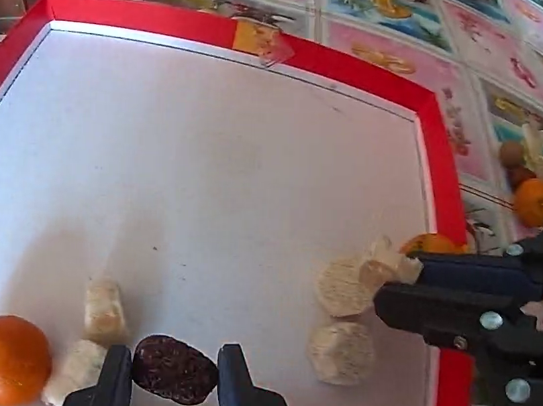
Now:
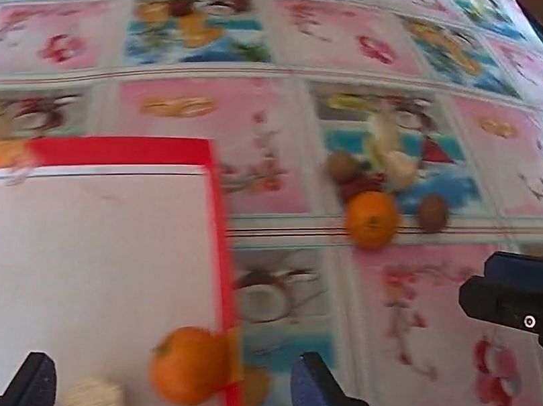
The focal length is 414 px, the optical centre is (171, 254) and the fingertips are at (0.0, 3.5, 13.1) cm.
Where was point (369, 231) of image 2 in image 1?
[538, 209]
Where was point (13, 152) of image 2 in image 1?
[260, 38]
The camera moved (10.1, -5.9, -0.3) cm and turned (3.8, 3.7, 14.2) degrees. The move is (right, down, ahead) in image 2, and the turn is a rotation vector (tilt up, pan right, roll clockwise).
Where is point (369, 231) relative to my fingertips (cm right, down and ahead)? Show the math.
Match in image 1: (538, 209)
Lens distortion: too large to triangulate
Depth by eye ≈ 20.5 cm
Right of the camera ≈ 10.7 cm
Down from the camera ≈ -1.3 cm
From the fingertips = (right, down, depth) - fingertips = (10.7, -1.3, 20.5) - (0.0, 3.5, 13.1) = (10.7, -4.8, 7.4) cm
Would closing now pinch that exact spot? no
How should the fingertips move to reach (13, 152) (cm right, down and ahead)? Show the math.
Match in image 1: (260, 38)
Lens distortion: too large to triangulate
Depth by eye ≈ 22.2 cm
Right of the camera ≈ -9.2 cm
Down from the camera ≈ -5.9 cm
From the fingertips = (right, down, depth) - fingertips = (-9.2, -5.9, 22.2) - (0.0, 3.5, 13.1) = (-9.2, -9.4, 9.1) cm
Would closing now pinch that exact spot? no
